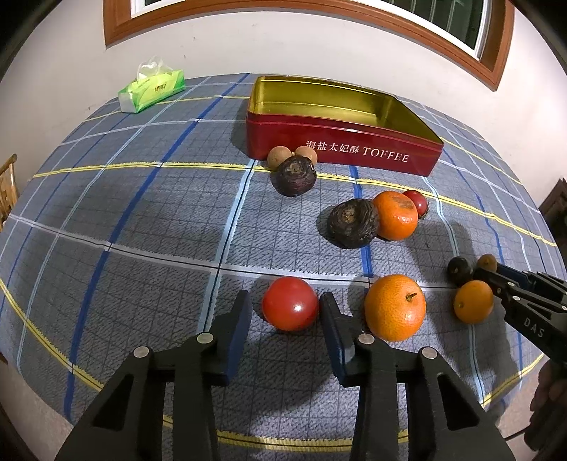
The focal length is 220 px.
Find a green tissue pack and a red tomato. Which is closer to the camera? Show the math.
Green tissue pack: at (156, 82), depth ≈ 29.6 cm
Red tomato: at (290, 303), depth ≈ 10.7 cm
Depths: 10.7 < 29.6
Answer: red tomato
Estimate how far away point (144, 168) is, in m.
0.20
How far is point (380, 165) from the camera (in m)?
0.22
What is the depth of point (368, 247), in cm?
16.2
